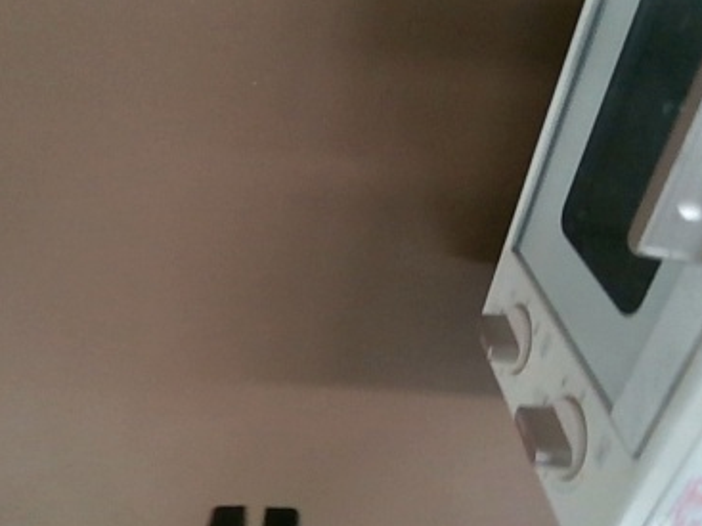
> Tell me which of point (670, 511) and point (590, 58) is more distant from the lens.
Point (590, 58)
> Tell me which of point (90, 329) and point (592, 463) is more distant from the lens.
Point (90, 329)
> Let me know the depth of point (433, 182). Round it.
0.43 metres
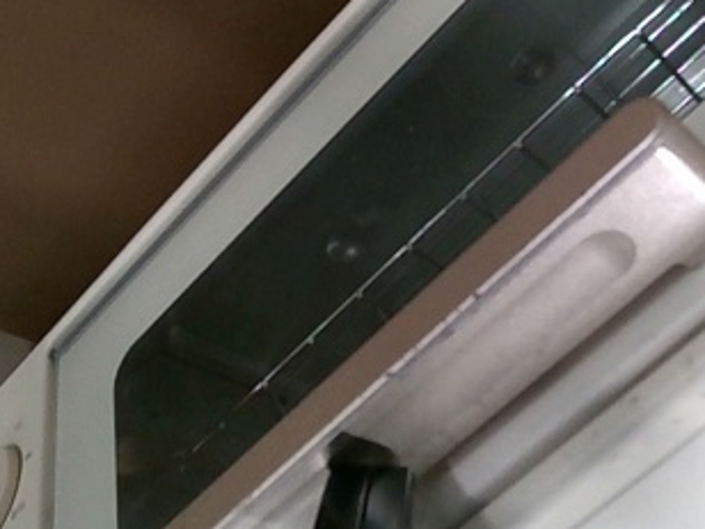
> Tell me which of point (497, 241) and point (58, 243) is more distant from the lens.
Point (58, 243)
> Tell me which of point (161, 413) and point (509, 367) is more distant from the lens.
Point (161, 413)
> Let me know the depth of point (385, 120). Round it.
0.26 metres
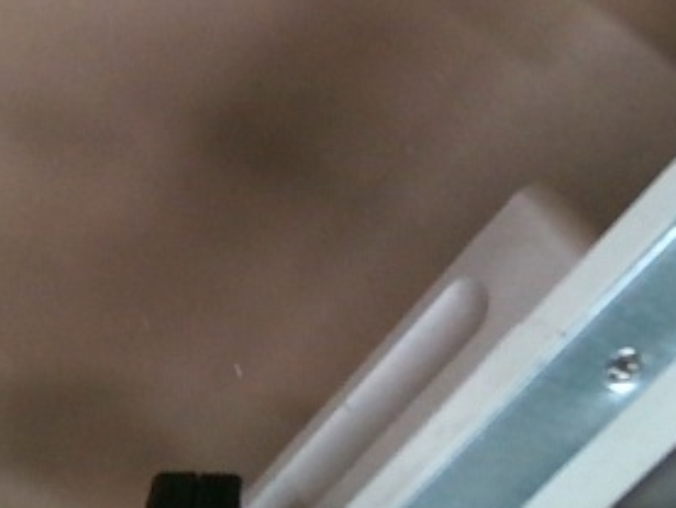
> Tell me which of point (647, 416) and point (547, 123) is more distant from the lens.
Point (547, 123)
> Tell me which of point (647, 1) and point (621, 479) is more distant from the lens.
Point (647, 1)
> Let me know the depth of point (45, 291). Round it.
0.20 metres
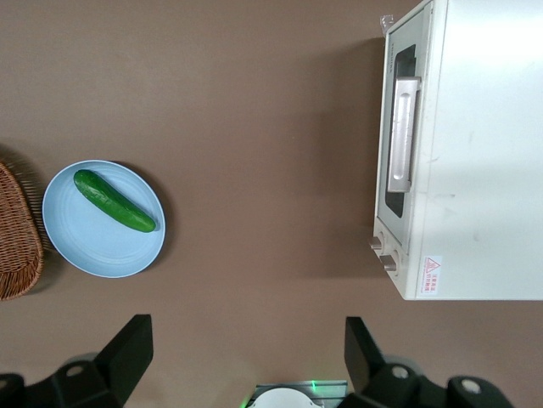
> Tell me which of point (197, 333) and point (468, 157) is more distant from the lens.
Point (197, 333)
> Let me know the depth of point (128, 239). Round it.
0.62 metres
